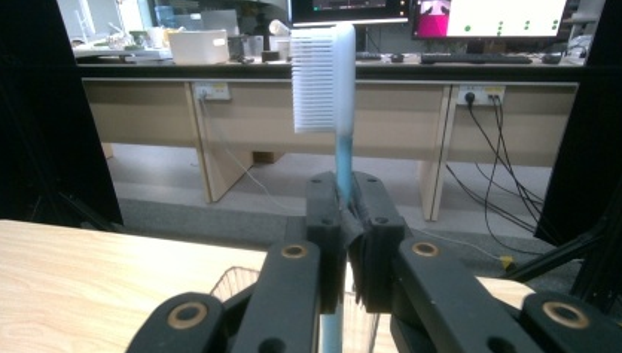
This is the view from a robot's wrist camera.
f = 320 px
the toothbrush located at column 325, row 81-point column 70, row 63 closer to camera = The toothbrush located at column 325, row 81.
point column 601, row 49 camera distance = 86 centimeters.
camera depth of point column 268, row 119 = 159 centimeters.
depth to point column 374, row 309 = 8 centimeters.
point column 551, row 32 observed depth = 139 centimeters.
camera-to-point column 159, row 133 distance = 173 centimeters.
